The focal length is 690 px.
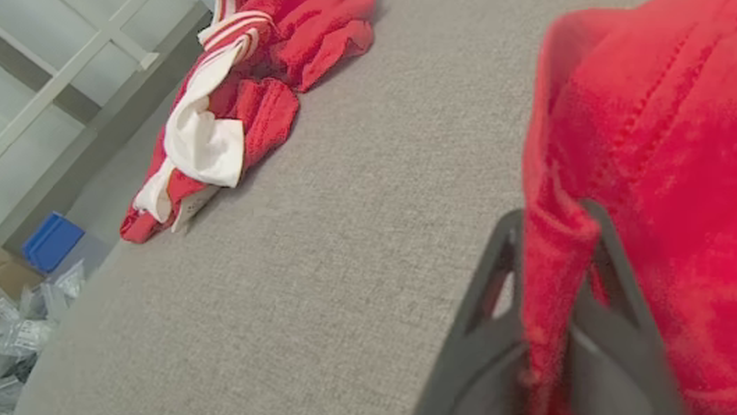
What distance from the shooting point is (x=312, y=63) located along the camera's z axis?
431 mm

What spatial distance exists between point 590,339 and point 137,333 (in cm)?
36.3

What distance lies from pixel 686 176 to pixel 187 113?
1.095ft

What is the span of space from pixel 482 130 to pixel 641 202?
146 millimetres

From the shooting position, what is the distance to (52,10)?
2416 millimetres

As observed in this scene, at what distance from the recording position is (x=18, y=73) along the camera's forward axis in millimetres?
2380

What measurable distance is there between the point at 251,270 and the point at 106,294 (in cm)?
18.4

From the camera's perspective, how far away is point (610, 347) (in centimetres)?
7.5

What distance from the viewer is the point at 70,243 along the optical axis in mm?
2086

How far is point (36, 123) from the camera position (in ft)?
8.046

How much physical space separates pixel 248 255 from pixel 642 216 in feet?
0.837

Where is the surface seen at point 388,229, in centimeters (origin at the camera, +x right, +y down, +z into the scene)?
(0.8, 0.9, 27.6)

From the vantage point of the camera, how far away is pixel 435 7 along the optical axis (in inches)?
15.34

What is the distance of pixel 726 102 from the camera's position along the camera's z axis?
12.0 centimetres

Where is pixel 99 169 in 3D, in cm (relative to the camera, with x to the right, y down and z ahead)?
(-82.6, -12.5, 244.6)

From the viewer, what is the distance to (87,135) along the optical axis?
246.8cm

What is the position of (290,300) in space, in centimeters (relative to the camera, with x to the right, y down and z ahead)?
(-3.0, 3.8, 30.1)

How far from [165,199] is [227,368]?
160 mm
